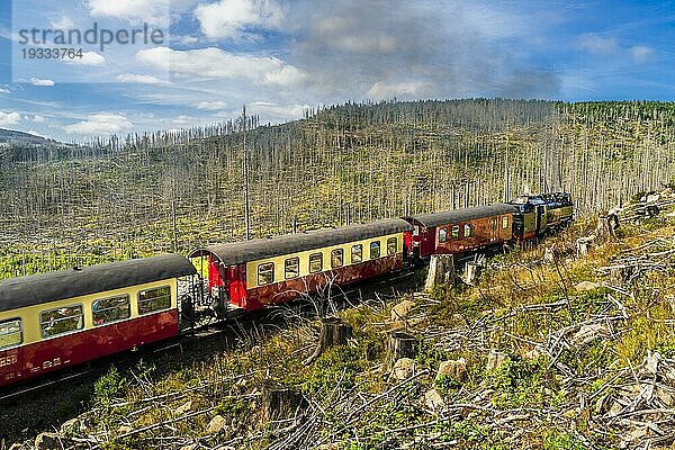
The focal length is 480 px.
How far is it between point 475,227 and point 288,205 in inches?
1433

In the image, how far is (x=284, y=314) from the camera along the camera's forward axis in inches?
564

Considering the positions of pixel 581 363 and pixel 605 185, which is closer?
pixel 581 363

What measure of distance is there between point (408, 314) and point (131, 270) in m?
7.01

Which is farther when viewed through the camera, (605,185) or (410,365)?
(605,185)

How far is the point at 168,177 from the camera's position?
215 ft

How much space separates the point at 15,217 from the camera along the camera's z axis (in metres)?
52.0

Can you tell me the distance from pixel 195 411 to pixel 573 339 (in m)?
6.71

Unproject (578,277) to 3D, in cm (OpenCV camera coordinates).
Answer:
(595, 129, 1173)

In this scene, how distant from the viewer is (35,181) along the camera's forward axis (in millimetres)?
61469

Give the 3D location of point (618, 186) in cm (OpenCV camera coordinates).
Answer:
(3263, -451, 5531)

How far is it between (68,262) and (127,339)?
2610 cm

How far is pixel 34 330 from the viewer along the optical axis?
1027 centimetres

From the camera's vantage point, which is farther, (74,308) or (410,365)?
(74,308)

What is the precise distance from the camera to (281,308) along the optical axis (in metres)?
14.9

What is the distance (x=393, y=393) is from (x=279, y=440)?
182cm

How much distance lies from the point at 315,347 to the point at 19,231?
48.8m

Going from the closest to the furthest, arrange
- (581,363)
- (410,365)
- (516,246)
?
(581,363)
(410,365)
(516,246)

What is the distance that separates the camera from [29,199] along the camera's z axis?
55.6m

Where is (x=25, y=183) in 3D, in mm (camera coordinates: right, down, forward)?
(-39529, -5199, 60250)

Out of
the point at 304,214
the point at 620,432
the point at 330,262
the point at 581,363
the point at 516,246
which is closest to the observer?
the point at 620,432

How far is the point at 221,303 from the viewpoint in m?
14.0

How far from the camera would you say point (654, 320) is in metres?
7.31
